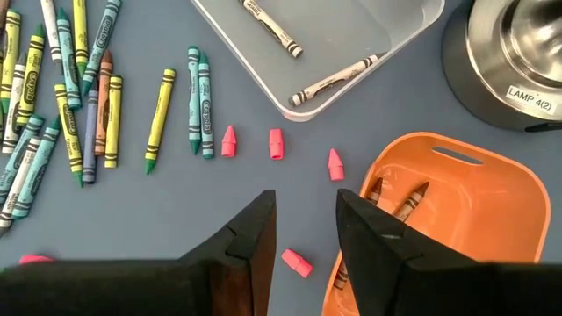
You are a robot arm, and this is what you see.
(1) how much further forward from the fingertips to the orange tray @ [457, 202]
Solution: 10.1 centimetres
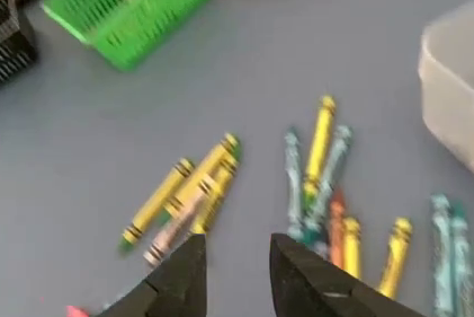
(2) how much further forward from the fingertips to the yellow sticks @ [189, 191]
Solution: 16.7 centimetres
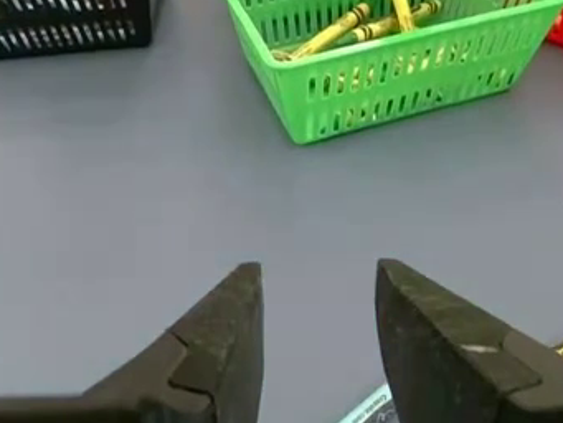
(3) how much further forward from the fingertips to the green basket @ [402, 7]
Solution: 22.2 centimetres
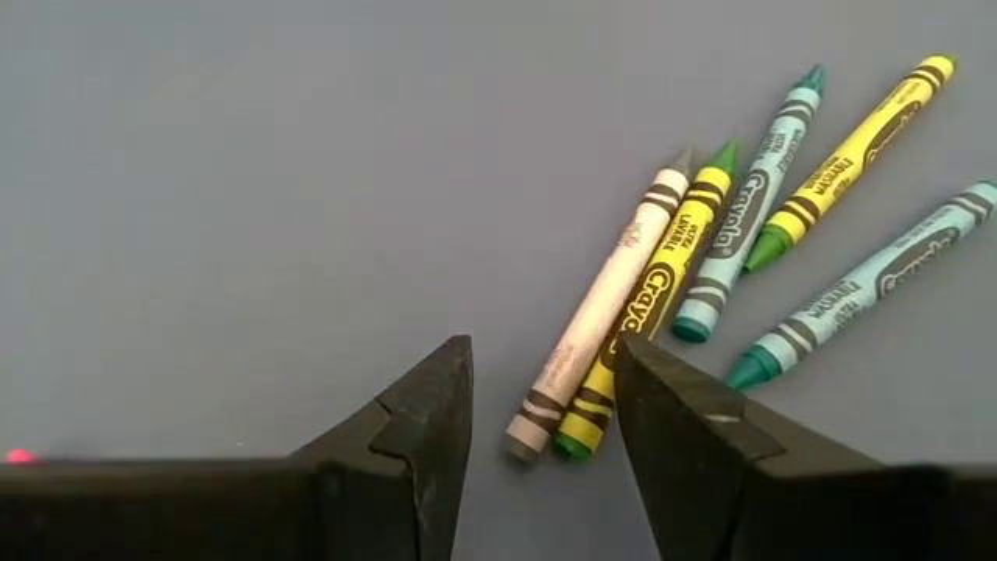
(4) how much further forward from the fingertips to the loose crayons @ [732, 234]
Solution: 2.6 centimetres
